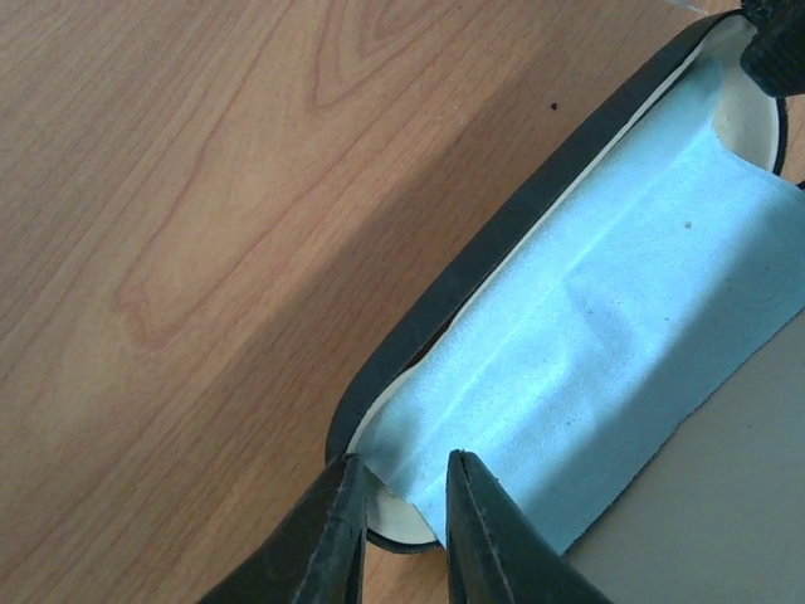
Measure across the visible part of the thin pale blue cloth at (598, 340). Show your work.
True size ≈ 13.2 cm
Opposite edges: (425, 518), (763, 171)
Apparent size = √((763 - 425)² + (518 - 171)²) = 484 px
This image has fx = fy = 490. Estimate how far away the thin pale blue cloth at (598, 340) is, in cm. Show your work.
Depth = focal length · true size / apparent size = 490 · 13.2 / 484 = 13.4 cm
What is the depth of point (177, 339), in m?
0.146
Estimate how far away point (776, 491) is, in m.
0.100
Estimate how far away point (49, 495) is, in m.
0.136
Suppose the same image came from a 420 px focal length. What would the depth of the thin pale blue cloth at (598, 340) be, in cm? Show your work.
Depth = focal length · true size / apparent size = 420 · 13.2 / 484 = 11.5 cm
